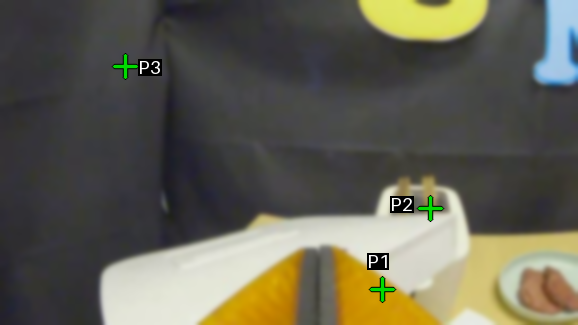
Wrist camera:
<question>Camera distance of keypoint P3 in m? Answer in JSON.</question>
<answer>{"answer_m": 0.805}</answer>
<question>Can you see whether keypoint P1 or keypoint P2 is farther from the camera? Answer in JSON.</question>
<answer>{"answer": "keypoint P2"}</answer>
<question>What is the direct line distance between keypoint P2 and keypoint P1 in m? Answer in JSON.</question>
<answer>{"answer_m": 0.408}</answer>
